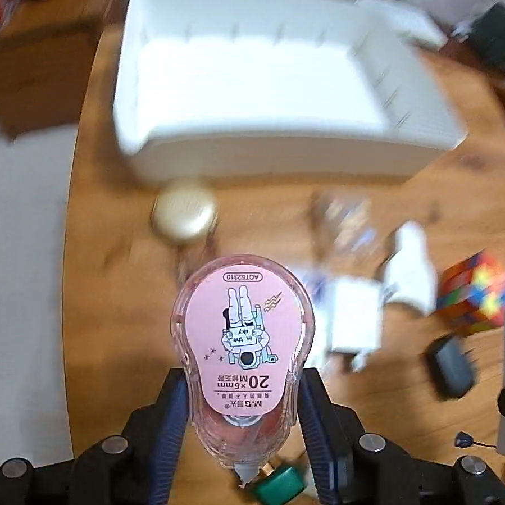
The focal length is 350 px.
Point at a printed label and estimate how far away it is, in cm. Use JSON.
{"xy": [244, 316], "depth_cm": 10.3}
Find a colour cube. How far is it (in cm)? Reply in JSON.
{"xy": [475, 288], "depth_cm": 23.5}
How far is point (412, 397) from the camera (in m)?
0.257
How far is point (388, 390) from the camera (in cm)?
25.6
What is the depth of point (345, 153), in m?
0.262
